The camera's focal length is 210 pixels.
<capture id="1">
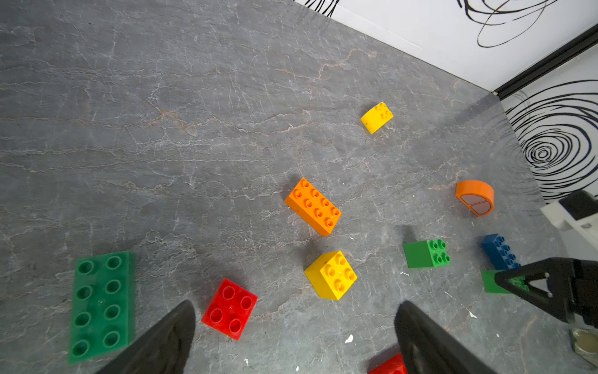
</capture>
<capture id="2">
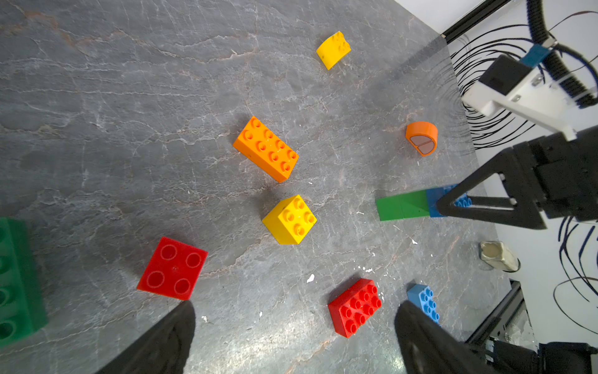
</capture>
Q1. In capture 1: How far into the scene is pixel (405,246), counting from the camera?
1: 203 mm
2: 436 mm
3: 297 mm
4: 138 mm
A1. 3

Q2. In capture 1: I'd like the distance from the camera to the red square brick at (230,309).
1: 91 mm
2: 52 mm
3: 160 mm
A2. 3

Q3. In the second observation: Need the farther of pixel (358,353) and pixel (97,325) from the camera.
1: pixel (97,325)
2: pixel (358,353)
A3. 2

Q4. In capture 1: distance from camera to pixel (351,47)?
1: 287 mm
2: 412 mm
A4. 2

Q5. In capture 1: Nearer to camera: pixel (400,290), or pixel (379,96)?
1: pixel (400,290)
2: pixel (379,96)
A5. 1

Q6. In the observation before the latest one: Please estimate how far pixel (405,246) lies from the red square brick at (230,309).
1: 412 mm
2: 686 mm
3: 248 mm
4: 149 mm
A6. 3

